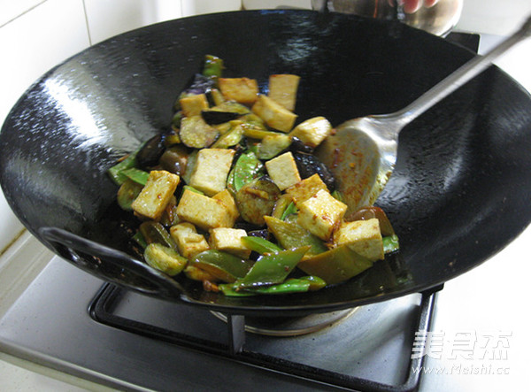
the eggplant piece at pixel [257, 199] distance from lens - 579 mm.
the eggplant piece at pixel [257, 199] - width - 35 mm.
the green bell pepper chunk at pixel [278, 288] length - 64 mm.
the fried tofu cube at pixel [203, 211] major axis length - 40 mm.
